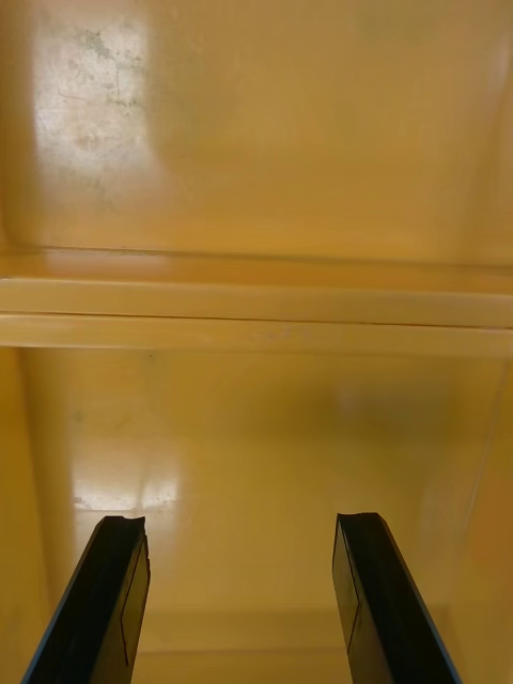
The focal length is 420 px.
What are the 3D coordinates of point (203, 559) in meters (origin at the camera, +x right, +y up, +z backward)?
(-0.030, -0.163, -0.298)

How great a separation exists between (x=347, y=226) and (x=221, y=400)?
0.128m

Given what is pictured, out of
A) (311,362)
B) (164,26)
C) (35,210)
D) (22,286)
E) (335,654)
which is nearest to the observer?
(22,286)

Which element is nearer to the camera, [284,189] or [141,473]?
[284,189]

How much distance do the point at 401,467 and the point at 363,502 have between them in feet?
0.119

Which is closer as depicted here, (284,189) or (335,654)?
(284,189)

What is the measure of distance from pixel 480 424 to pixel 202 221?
0.221 m

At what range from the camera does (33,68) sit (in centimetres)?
20.5

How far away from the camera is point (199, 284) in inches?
6.94

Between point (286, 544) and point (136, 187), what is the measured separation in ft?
0.838

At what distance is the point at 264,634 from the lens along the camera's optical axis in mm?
320

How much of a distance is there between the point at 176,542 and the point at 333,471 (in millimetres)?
121

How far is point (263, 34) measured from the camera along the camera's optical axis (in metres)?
0.205

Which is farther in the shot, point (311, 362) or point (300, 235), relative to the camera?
point (311, 362)

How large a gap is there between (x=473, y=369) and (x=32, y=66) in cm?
29.9

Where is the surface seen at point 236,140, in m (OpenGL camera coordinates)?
(-0.005, 0.100, -0.219)

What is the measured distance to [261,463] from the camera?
276 millimetres

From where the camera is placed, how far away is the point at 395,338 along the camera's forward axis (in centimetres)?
18.7

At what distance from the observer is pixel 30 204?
22.4cm

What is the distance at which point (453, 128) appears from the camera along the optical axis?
0.729 ft

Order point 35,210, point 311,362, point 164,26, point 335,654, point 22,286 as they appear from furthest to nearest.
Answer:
point 335,654 > point 311,362 > point 35,210 > point 164,26 > point 22,286

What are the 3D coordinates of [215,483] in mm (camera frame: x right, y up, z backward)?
(-21, -101, -279)

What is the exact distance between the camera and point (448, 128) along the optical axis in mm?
222
